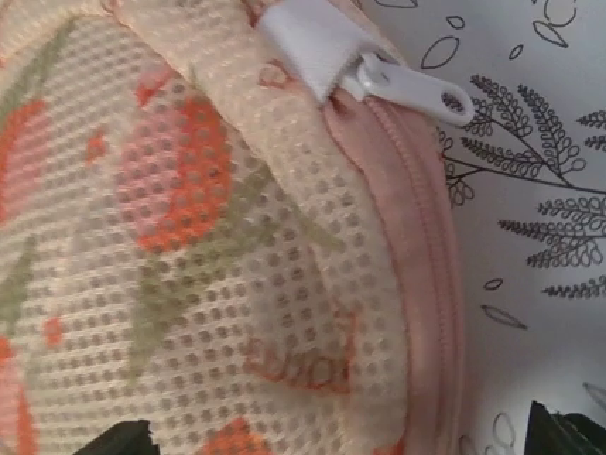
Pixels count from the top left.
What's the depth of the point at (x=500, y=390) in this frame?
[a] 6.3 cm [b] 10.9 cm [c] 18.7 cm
[b] 10.9 cm

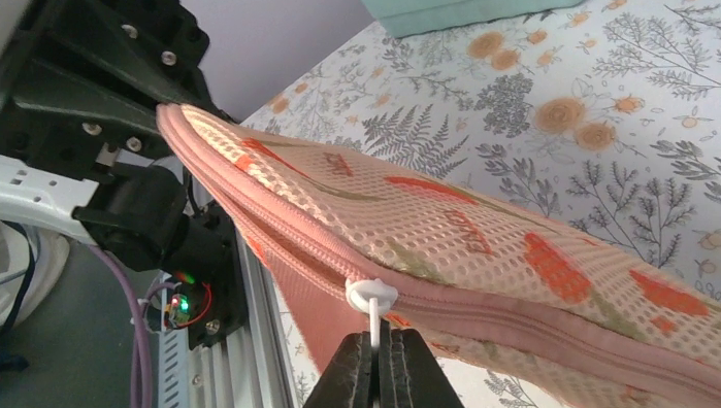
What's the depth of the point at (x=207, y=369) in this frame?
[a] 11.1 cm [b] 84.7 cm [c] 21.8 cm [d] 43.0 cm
[d] 43.0 cm

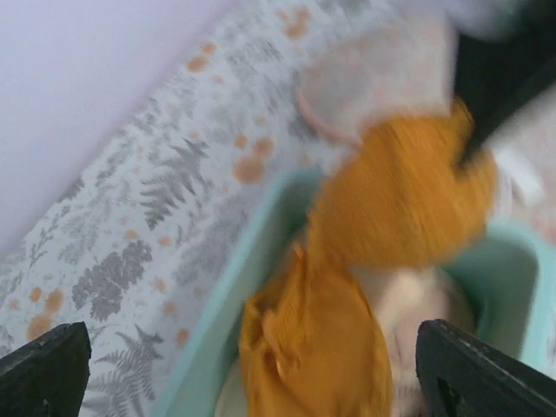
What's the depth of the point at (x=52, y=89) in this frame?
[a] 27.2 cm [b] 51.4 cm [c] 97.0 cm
[b] 51.4 cm

